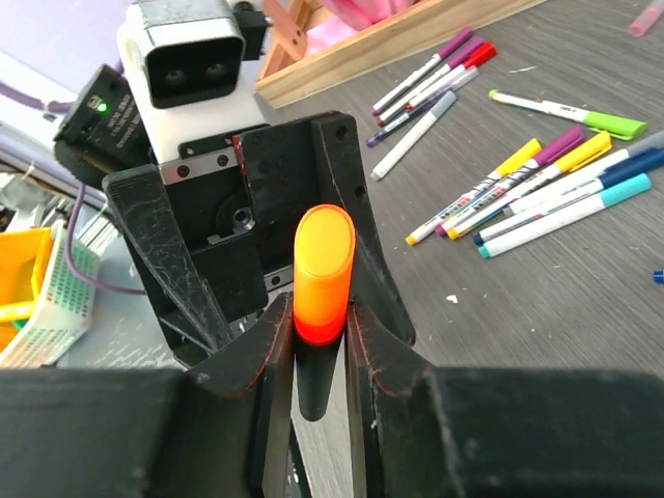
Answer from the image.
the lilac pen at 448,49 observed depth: 46.2 centimeters
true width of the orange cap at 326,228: 1.5 centimeters
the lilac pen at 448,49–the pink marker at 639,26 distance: 18.2 centimeters
